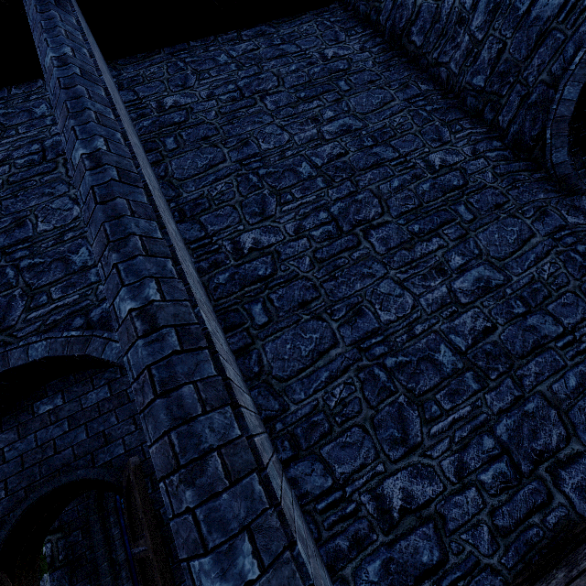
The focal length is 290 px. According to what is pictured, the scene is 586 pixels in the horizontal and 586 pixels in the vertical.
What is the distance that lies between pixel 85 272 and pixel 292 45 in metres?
6.25

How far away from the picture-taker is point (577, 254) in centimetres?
423

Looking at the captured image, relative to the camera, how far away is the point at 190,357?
5.75 ft

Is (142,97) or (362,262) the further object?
(142,97)

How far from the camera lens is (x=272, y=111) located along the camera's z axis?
5.40 metres

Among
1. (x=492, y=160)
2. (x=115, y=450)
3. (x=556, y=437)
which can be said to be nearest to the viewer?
(x=556, y=437)

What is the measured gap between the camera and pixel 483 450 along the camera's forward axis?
3.14 meters

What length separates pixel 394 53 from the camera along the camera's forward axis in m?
6.21

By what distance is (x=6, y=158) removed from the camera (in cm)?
479

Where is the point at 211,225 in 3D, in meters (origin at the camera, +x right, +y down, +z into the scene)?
(-1.19, -0.99, 4.30)

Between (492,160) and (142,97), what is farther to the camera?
(142,97)

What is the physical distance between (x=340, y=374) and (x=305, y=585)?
2.14 meters

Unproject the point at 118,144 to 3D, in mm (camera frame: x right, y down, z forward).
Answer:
(-1525, -1301, 2562)

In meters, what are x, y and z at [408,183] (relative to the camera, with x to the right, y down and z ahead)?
(1.87, -1.76, 4.72)

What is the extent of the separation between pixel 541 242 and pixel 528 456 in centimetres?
298

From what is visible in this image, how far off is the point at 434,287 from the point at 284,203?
2481 millimetres

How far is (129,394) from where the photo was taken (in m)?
3.94

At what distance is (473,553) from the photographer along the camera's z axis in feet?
9.10

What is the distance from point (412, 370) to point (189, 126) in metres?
5.33

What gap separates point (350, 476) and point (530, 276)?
11.7 feet

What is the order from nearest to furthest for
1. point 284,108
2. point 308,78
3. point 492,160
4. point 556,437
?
point 556,437 → point 492,160 → point 284,108 → point 308,78

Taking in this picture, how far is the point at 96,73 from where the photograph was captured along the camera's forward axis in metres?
3.05
